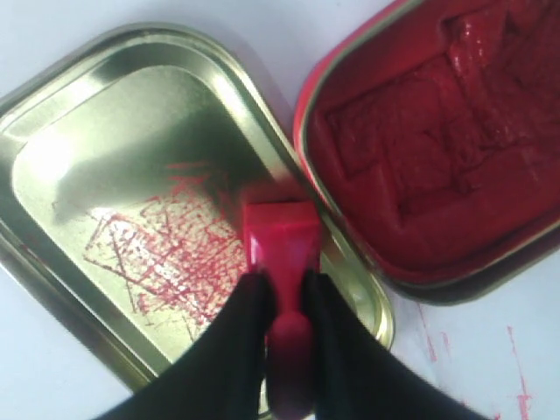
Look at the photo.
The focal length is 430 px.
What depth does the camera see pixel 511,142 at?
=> Seen from the camera, pixel 511,142 lies at a depth of 12.8cm.
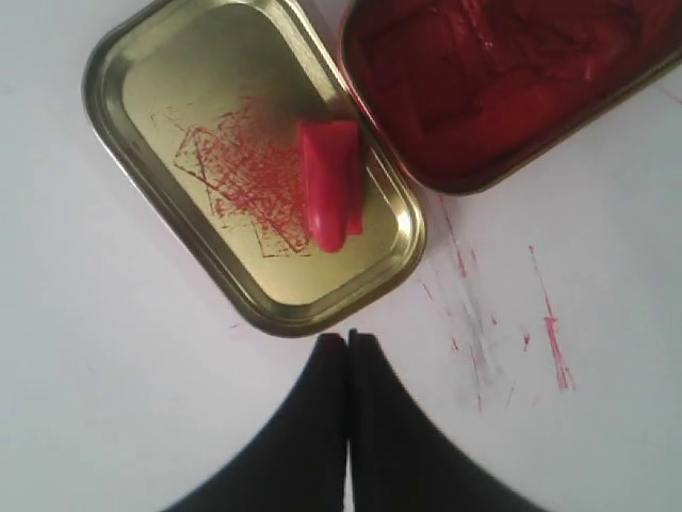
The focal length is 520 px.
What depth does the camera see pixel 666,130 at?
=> Seen from the camera, pixel 666,130 lies at a depth of 21.6cm.
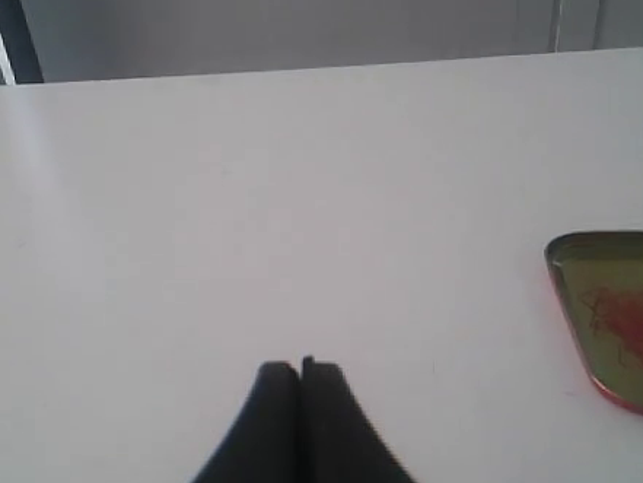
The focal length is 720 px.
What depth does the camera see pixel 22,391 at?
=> Seen from the camera, pixel 22,391 lies at a depth of 36.3cm.
